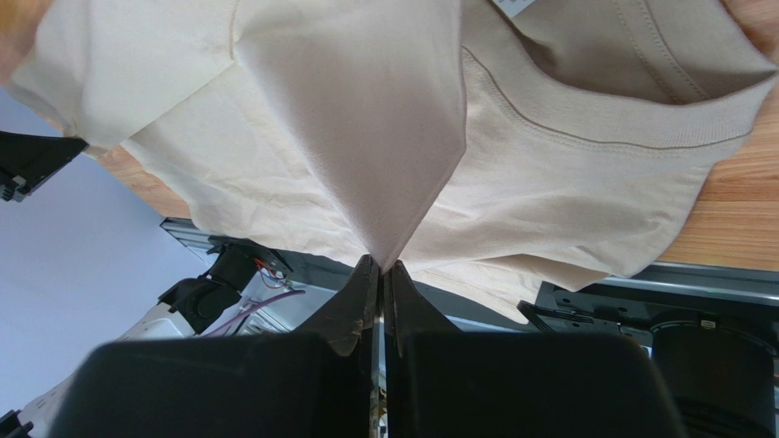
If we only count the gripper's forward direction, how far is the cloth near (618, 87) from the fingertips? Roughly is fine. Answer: Roughly 8 centimeters
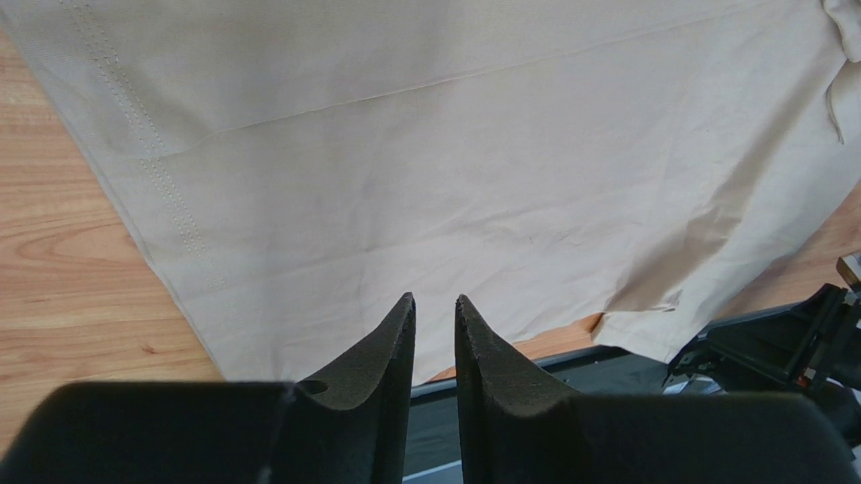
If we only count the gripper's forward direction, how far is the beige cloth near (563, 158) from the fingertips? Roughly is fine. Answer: Roughly 15 centimeters
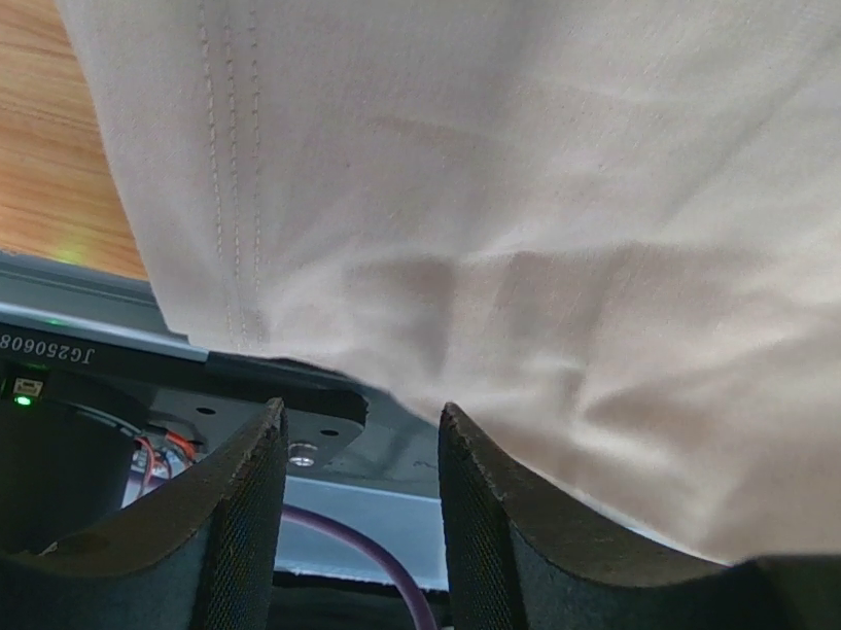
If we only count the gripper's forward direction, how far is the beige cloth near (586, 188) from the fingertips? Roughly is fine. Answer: Roughly 1 centimeter
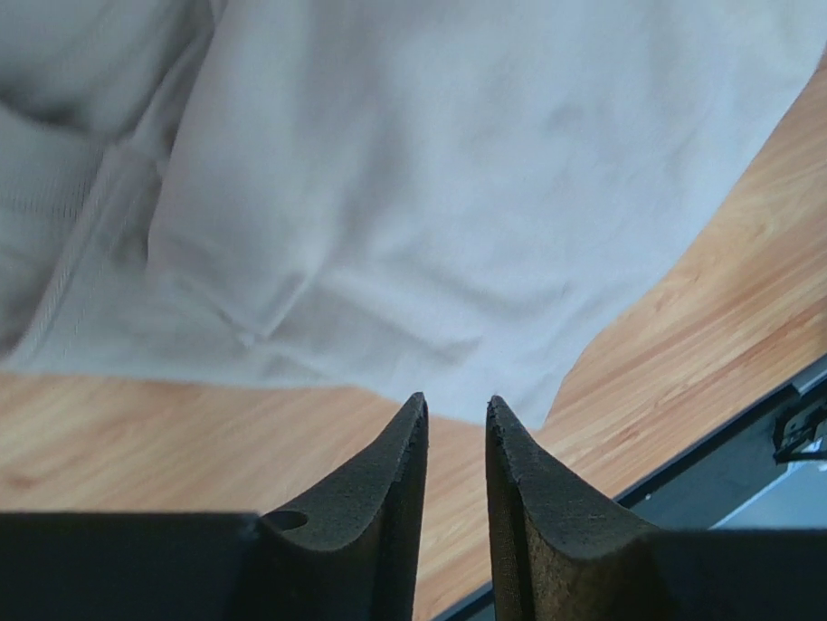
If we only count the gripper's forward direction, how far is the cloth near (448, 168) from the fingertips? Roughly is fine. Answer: Roughly 7 centimeters
